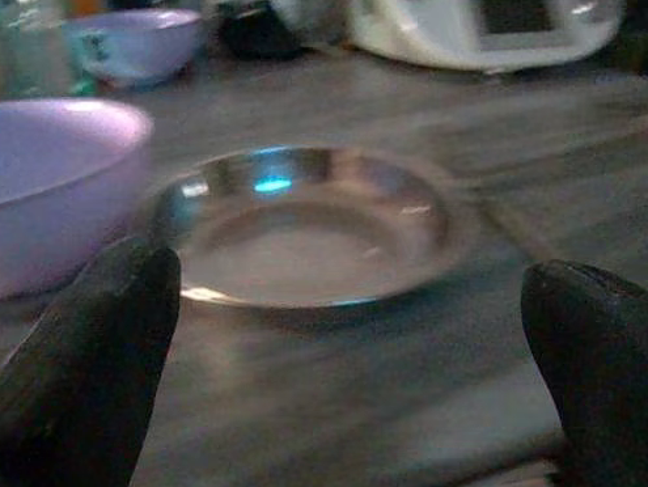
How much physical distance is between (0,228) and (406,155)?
0.885ft

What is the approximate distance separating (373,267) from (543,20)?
0.44 metres

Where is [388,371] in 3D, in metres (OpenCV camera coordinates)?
(0.025, 0.050, 0.209)

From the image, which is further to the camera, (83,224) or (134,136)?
(134,136)

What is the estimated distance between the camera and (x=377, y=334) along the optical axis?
0.23 m

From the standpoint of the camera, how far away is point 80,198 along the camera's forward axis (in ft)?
0.70

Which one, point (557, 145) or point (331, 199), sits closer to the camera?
point (331, 199)

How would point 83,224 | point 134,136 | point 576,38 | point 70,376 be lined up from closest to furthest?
point 70,376 → point 83,224 → point 134,136 → point 576,38

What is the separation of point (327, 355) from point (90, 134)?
7.27 inches

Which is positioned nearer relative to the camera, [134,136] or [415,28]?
[134,136]

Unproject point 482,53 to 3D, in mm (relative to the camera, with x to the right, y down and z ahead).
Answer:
(162, -195, 541)

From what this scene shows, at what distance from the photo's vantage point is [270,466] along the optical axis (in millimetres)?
175

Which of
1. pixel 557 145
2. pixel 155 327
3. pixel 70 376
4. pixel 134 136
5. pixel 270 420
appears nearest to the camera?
pixel 70 376

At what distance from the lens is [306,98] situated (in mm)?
515

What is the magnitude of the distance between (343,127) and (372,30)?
0.768ft

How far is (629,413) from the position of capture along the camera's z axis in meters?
0.07

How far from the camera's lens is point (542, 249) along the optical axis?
27.8 centimetres

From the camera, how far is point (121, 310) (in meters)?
0.07

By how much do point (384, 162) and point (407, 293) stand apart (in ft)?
0.29

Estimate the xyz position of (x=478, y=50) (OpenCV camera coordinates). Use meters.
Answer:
(0.158, -0.197, 0.540)

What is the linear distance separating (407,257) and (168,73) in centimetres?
41.4

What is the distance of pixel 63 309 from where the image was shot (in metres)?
0.07

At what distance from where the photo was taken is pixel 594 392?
0.08 m
